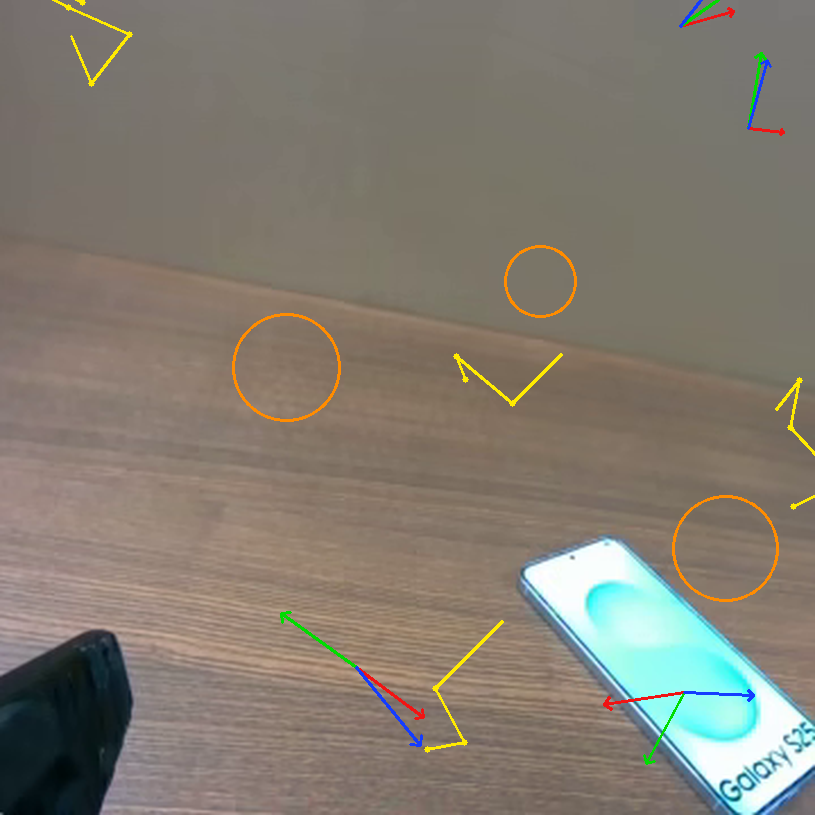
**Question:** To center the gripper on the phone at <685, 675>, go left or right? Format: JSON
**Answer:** {"estimate": "right"}

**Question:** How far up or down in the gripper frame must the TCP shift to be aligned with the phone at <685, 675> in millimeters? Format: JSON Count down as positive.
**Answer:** {"down_mm": 180}

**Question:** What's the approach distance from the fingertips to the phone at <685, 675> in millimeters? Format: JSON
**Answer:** {"estimate_mm": 172}

